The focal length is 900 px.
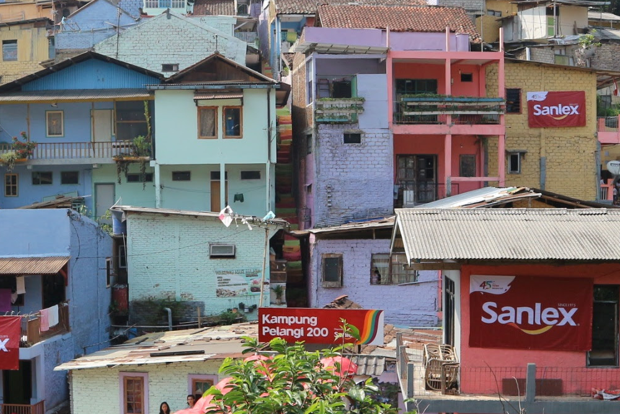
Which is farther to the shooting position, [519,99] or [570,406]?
[519,99]

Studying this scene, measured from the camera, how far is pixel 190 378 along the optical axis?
68.3ft

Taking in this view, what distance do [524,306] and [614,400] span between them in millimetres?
2226

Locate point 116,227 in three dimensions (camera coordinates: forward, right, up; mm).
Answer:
(28125, -6151, -653)

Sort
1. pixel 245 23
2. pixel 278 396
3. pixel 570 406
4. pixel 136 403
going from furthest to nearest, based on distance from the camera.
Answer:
1. pixel 245 23
2. pixel 136 403
3. pixel 570 406
4. pixel 278 396

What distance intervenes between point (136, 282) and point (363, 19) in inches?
493

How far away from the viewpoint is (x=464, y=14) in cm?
3289

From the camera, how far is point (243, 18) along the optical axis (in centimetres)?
4229

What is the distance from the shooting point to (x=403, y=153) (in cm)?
3155

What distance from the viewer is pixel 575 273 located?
1617 cm

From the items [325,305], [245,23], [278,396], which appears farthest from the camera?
[245,23]

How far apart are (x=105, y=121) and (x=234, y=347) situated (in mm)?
13706

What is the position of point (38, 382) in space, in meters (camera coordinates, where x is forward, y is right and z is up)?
(22.48, -6.96, -4.49)

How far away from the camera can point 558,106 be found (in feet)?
112

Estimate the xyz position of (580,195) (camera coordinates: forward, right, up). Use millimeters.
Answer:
(34093, 9988, 405)

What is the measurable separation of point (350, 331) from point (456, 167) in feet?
75.4

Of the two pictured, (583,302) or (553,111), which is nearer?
(583,302)

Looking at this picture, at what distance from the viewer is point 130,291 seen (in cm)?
2703

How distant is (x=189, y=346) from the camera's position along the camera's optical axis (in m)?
22.4

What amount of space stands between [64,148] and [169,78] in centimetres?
469

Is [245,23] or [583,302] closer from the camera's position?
[583,302]

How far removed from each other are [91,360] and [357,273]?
9042 millimetres

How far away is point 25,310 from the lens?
24.2 metres
